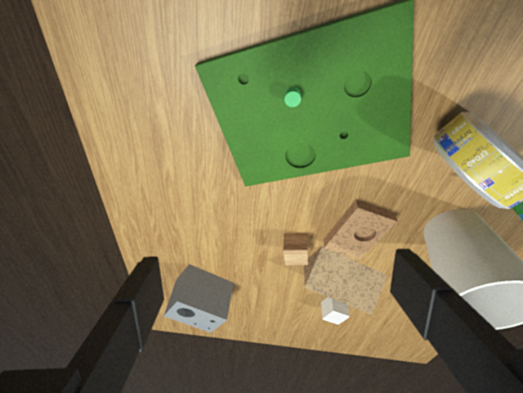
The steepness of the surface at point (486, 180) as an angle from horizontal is 26 degrees.
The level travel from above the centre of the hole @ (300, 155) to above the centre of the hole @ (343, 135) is 5 centimeters.
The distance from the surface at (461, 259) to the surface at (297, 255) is 17 centimeters.
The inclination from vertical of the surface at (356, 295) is 46 degrees.
